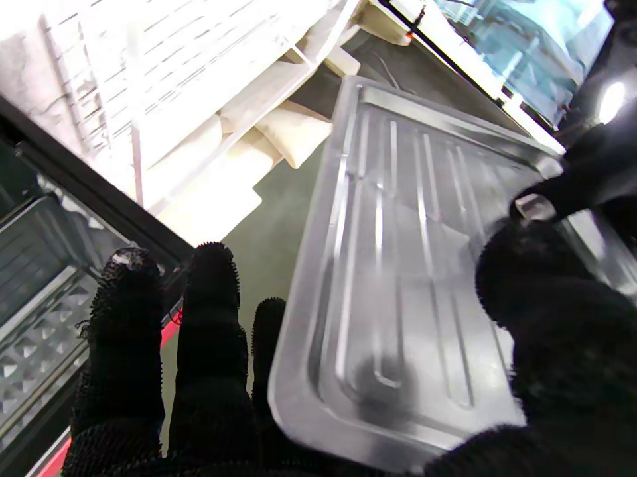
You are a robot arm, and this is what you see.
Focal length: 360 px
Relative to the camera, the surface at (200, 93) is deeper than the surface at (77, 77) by 22.8 cm.
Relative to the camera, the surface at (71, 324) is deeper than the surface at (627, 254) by 13.2 cm.
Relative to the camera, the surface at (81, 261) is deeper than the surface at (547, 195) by 16.2 cm.
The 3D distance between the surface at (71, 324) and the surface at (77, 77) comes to 22.4 cm.
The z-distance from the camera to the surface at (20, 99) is 25.2 cm.
